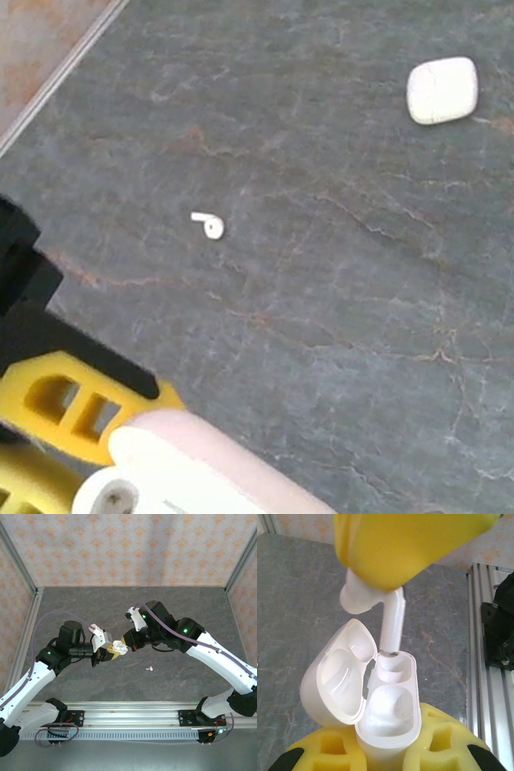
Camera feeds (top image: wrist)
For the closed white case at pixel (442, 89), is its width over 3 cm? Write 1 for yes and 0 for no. 1
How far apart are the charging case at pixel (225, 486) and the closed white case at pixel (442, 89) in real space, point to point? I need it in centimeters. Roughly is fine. 38
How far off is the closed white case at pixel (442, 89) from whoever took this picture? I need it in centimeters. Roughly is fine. 41
